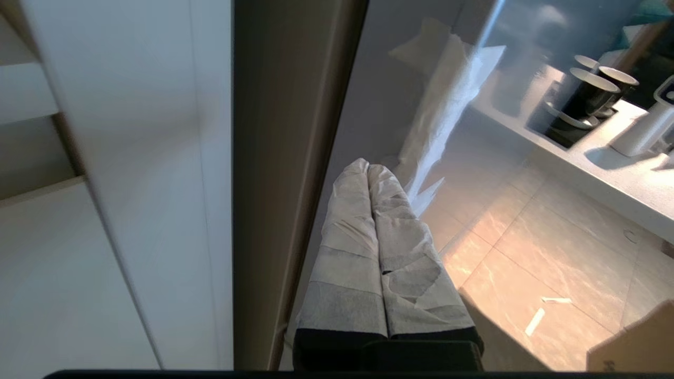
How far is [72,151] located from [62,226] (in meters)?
0.036

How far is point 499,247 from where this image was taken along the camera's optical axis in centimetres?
168.7

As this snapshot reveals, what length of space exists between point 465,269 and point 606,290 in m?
0.705

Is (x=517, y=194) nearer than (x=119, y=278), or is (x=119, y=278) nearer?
(x=119, y=278)

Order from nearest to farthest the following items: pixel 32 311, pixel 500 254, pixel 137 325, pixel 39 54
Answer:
1. pixel 39 54
2. pixel 32 311
3. pixel 137 325
4. pixel 500 254

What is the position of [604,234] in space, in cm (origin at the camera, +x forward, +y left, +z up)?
(186.9, -147.7, -22.1)

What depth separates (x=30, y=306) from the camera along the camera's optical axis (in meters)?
0.159

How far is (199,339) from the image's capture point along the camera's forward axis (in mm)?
317

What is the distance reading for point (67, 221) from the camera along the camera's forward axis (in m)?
0.154

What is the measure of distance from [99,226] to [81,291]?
0.040m

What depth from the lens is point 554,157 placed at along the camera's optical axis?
0.634 meters

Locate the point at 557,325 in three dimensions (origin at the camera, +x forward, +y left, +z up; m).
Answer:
(1.422, -0.924, -0.548)

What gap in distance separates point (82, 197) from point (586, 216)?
2.393 m

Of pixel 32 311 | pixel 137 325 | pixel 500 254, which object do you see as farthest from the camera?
pixel 500 254

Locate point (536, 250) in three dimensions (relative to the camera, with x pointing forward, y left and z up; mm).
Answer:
(1715, -1005, -282)

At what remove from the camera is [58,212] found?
0.148 metres

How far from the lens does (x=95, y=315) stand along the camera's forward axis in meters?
0.196

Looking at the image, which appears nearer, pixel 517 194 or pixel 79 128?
pixel 79 128

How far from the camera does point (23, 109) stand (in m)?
0.121

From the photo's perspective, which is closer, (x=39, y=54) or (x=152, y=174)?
(x=39, y=54)

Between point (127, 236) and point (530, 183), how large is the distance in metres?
2.351

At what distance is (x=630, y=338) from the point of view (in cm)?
111.0

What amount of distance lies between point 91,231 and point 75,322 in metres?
0.060
